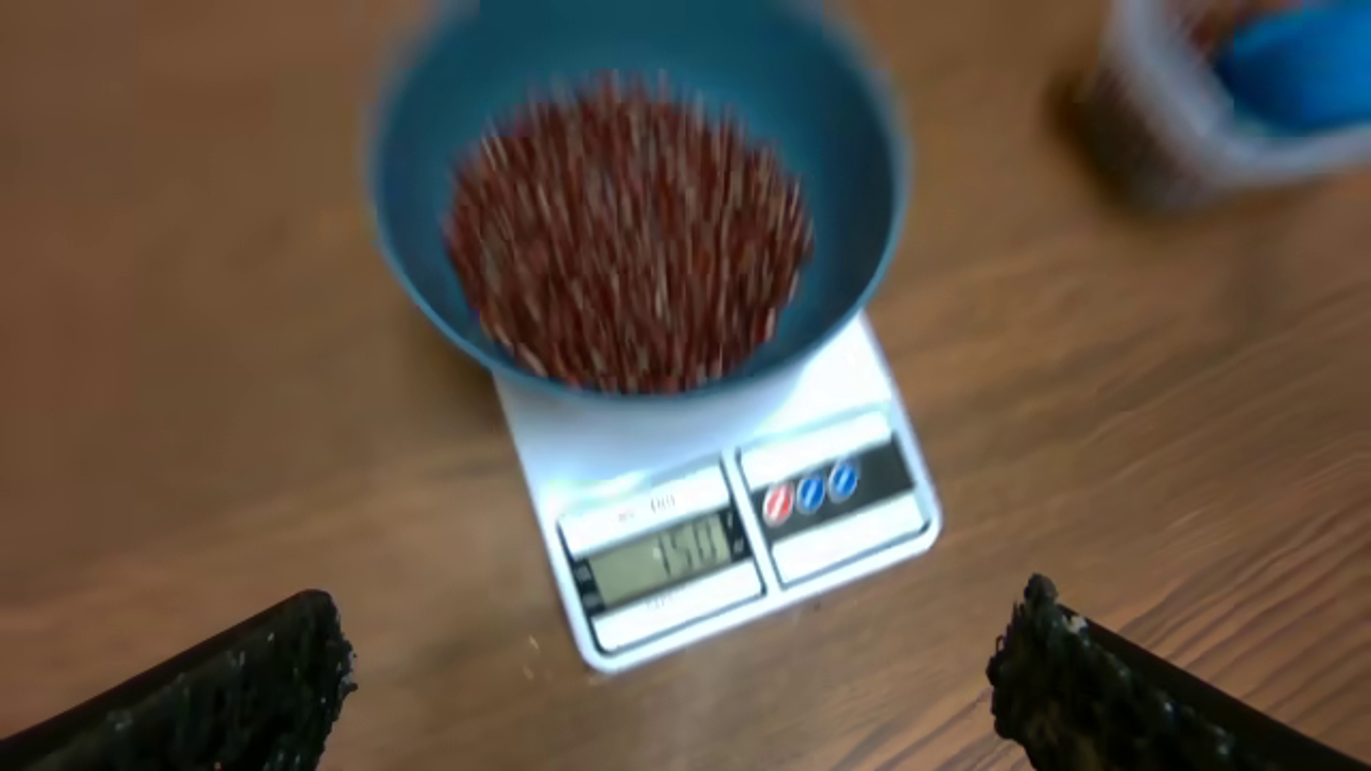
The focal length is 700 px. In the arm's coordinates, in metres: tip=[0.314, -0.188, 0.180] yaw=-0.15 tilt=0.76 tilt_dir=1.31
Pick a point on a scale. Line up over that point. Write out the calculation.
Scale: pixel (725, 502)
Where the gripper would land: (635, 612)
Error right in the picture ≈ 0.033 m
Error up in the picture ≈ 0.041 m
Picture right, in the arm's axes = (cos(yaw), sin(yaw)) = (cos(-0.15), sin(-0.15)) = (0.989, -0.149)
Picture up, in the arm's axes = (-sin(yaw), cos(yaw)) = (0.149, 0.989)
Move = error right × picture right + error up × picture up = 0.033 × (0.989, -0.149) + 0.041 × (0.149, 0.989) = (0.039, 0.036) m
New position = tip + move = (0.314, -0.188) + (0.039, 0.036) = (0.353, -0.152) m
Distance to move = √(0.039² + 0.036²) = 0.053 m
Lined up already (within 0.02 m)? 0.053 ≥ 0.02, so no
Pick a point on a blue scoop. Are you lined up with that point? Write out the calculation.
Blue scoop: pixel (1292, 65)
Where the gripper would land: (635, 612)
Error right in the picture ≈ 0.275 m
Error up in the picture ≈ 0.230 m
Picture right, in the arm's axes = (cos(yaw), sin(yaw)) = (cos(-0.15), sin(-0.15)) = (0.989, -0.149)
Picture up, in the arm's axes = (-sin(yaw), cos(yaw)) = (0.149, 0.989)
Move = error right × picture right + error up × picture up = 0.275 × (0.989, -0.149) + 0.230 × (0.149, 0.989) = (0.306, 0.186) m
New position = tip + move = (0.314, -0.188) + (0.306, 0.186) = (0.620, -0.002) m
Distance to move = √(0.306² + 0.186²) = 0.358 m
Lined up (within 0.02 m)? 0.358 ≥ 0.02, so no
